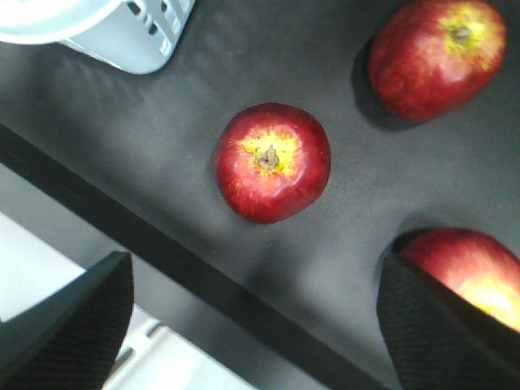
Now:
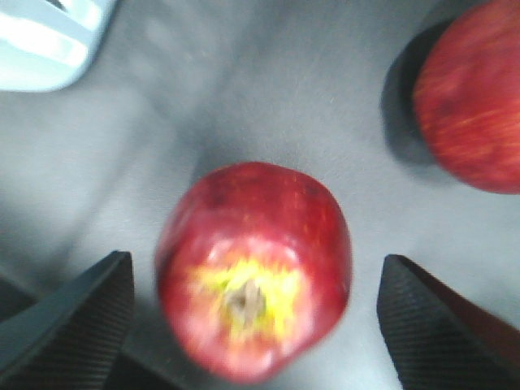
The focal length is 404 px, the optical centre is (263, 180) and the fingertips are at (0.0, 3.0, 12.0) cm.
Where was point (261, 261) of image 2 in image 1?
[276, 133]
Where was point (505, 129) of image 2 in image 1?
[408, 68]
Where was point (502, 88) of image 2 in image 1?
[405, 46]
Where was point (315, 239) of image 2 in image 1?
[305, 125]
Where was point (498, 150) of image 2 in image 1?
[407, 81]
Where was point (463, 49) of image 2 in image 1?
[387, 31]
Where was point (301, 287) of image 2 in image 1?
[297, 145]
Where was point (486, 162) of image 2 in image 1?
[403, 92]
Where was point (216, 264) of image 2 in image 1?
[252, 138]
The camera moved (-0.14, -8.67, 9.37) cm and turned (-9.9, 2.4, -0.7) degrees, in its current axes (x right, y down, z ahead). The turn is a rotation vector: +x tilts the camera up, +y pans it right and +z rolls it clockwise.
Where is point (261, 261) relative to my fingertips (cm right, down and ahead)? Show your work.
Match in image 1: (276, 133)
Lens distortion: small
Corrected for the turn = (276, 133) rotated by (9.9, -2.4, 0.7) degrees = (260, 60)
Disparity in y = 60 - 261 = -201 px
Pixels from centre = 60 - 180 = -120 px
Depth = (focal length × move down - pixels from centre × move ahead) / disparity = (404 × (-8.67) - (-120) × 9.37) / (-201) = (-3502.68 - (-1124.4)) / (-201) = -2378.28 / (-201) = 11.8 cm
Right of the camera = (x - centre x) × depth / focal length = (261 - 263) × 11.8 / 404 = -0.1 cm
Down from the camera = (y - centre y) × depth / focal length = (261 - 180) × 11.8 / 404 = 2.4 cm
Offset = (right, down, depth) - fingertips = (-0.1, 2.4, 11.8) - (0.0, 3.0, 12.0) = (-0.1, -0.6, -0.2) cm
Would closing now pinch that exact spot? yes
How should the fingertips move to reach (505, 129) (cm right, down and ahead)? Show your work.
Match in image 1: (408, 68)
Lens distortion: small
Corrected for the turn = (408, 68) rotated by (9.9, -2.4, 0.7) degrees = (400, -8)
Disparity in y = -8 - 129 = -137 px
Pixels from centre = -8 - 180 = -188 px
Depth = (focal length × move down - pixels from centre × move ahead) / disparity = (404 × (-8.67) - (-188) × 9.37) / (-137) = (-3502.68 - (-1761.56)) / (-137) = -1741.12 / (-137) = 12.7 cm
Right of the camera = (x - centre x) × depth / focal length = (505 - 263) × 12.7 / 404 = 7.6 cm
Down from the camera = (y - centre y) × depth / focal length = (129 - 180) × 12.7 / 404 = -1.6 cm
Offset = (right, down, depth) - fingertips = (7.6, -1.6, 12.7) - (0.0, 3.0, 12.0) = (7.6, -4.6, 0.7) cm
Would closing now pinch that exact spot? no
